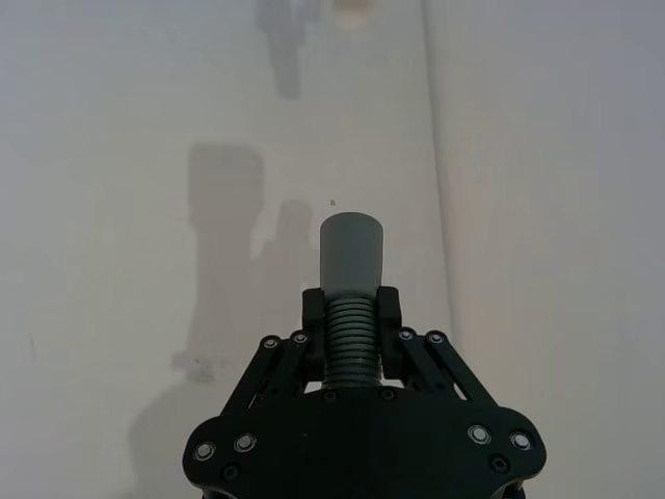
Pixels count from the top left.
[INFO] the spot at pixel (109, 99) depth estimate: 0.260 m
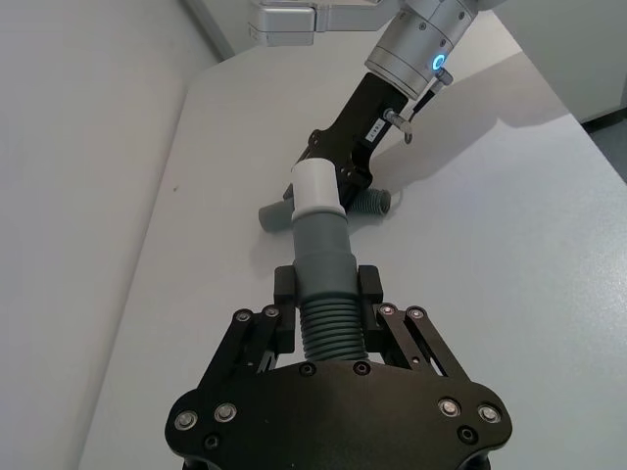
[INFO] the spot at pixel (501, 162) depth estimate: 0.313 m
